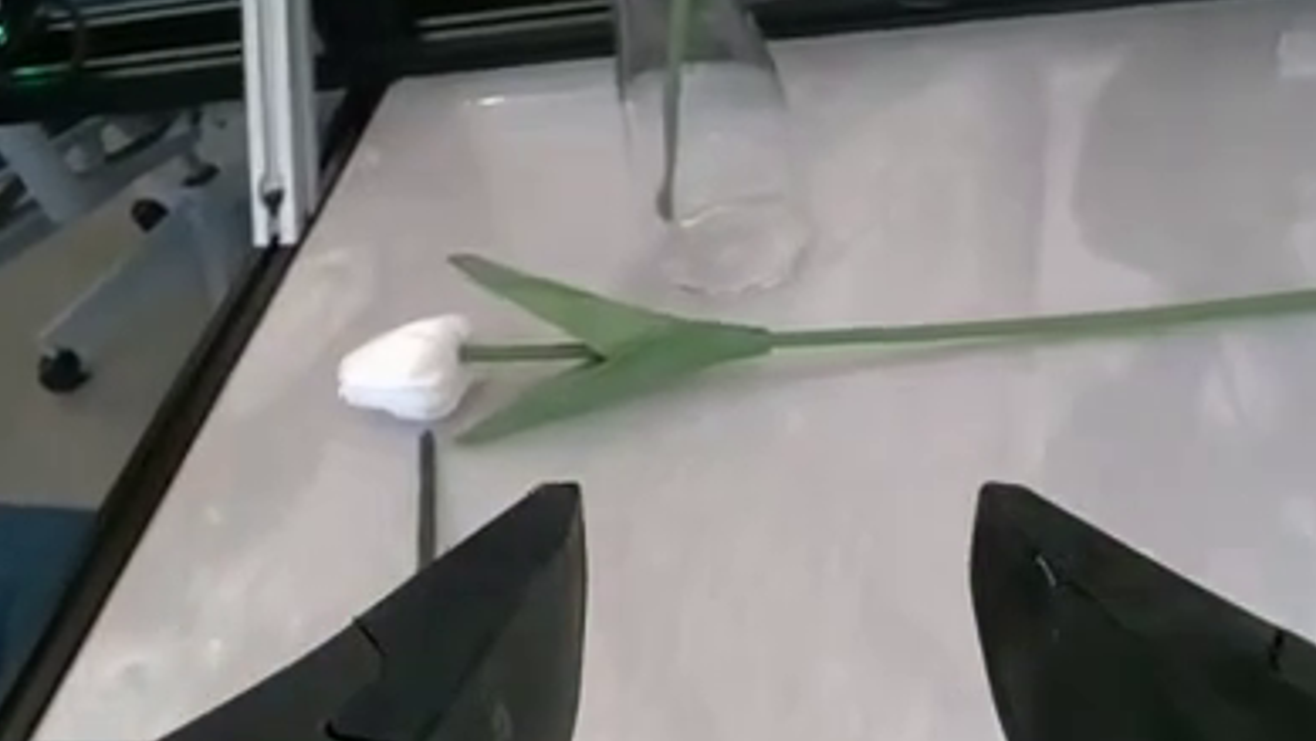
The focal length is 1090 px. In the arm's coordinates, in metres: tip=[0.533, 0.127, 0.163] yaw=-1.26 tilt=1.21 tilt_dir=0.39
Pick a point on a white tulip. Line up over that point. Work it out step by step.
White tulip: at (404, 370)
Spot straight below the gripper: below the image
Gap right in the image: about -0.122 m
Gap up in the image: about 0.173 m
Image right, in the arm's axes = (cos(yaw), sin(yaw)) = (cos(-1.26), sin(-1.26)) = (0.306, -0.952)
Image up, in the arm's axes = (-sin(yaw), cos(yaw)) = (0.952, 0.306)
Move = gap right * image right + gap up * image up = -0.122 * (0.306, -0.952) + 0.173 * (0.952, 0.306) = (0.127, 0.169) m
Target = tip + move = (0.533, 0.127) + (0.127, 0.169) = (0.660, 0.296) m
Distance to move = sqrt(0.127^2 + 0.169^2) = 0.211 m
Lined up before the move (within 0.02 m)? 0.211 >= 0.02, so no
